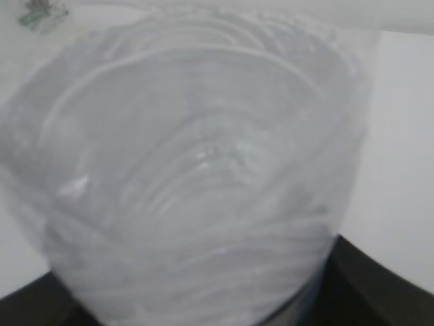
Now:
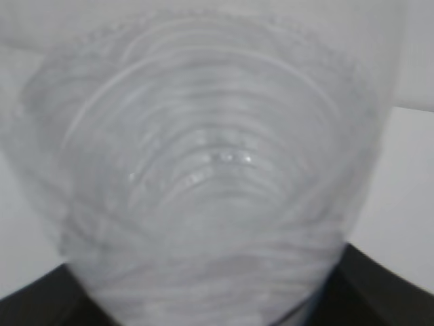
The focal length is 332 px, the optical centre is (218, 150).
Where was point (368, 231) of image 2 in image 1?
out of view
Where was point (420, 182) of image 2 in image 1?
out of view
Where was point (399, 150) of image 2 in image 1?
out of view
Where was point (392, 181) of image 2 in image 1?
out of view
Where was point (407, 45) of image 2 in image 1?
out of view
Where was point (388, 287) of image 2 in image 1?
on the gripper
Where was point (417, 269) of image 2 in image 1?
out of view
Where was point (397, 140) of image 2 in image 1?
out of view
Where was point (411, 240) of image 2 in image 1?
out of view
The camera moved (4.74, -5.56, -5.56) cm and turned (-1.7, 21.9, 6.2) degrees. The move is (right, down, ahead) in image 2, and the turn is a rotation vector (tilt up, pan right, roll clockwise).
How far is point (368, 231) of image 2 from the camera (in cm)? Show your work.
Match in image 1: out of view, so can't triangulate
Depth ≈ 29.5 cm
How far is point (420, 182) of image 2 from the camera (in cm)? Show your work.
Match in image 1: out of view, so can't triangulate
Depth ≈ 33.8 cm
